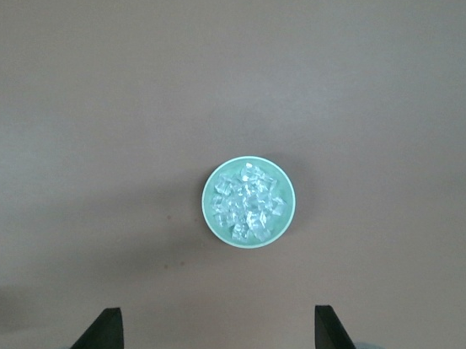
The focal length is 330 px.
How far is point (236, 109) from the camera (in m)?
0.495
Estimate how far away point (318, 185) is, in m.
0.515
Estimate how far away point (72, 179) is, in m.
0.512
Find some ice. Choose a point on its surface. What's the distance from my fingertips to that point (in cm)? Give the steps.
Where the fingertips would meet: at (218, 312), depth: about 16.4 cm
Ice: at (247, 204), depth: about 48.7 cm
Ahead = object depth - fingertip depth = 48.7 - 16.4 = 32.3 cm
Right of the fingertips: about 2.1 cm
Down from the fingertips: about -4.4 cm
Distance = sqrt(ahead^2 + right^2 + down^2) = sqrt(32.3^2 + 2.1^2 + (-4.4)^2) = 32.7 cm
